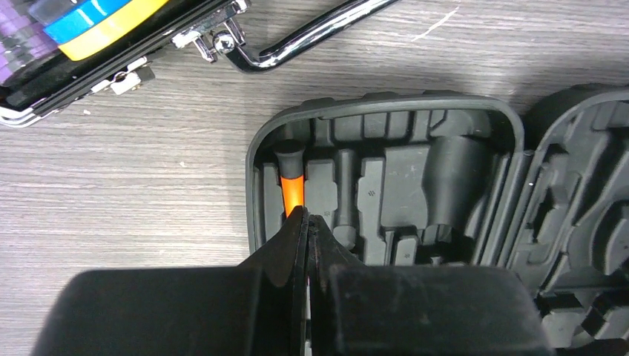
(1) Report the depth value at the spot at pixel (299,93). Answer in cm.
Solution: Maybe 17.5 cm.
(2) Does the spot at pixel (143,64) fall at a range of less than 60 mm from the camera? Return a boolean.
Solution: False
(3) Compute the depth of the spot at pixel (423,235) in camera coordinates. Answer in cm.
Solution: About 20.8 cm.
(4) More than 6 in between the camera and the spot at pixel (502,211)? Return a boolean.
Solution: True
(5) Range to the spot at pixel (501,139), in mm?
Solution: Depth: 170 mm.
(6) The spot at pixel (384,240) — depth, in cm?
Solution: Its depth is about 19.9 cm.
